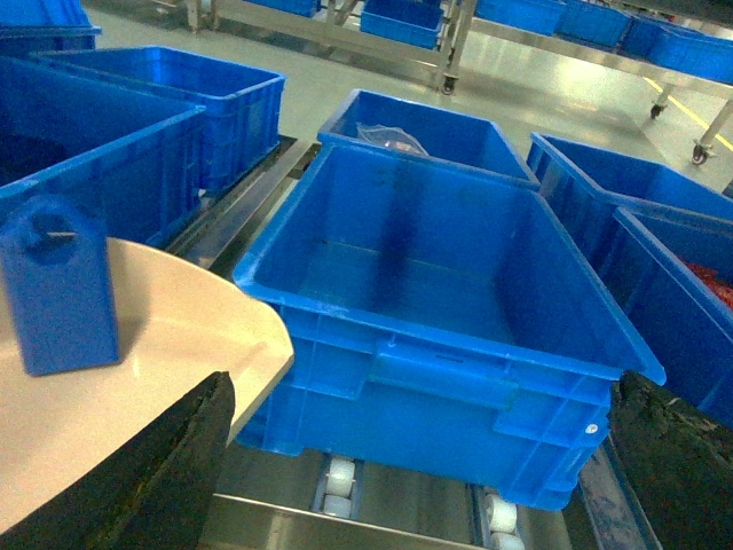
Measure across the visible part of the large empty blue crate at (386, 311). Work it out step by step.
Actual span ≈ 31.2 cm
Endpoints: (234, 280), (660, 369)
Span in pixels = √((660 - 234)² + (369 - 280)²) = 435 px
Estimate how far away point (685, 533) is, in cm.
7.8
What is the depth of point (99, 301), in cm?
27.3
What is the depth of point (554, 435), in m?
0.356
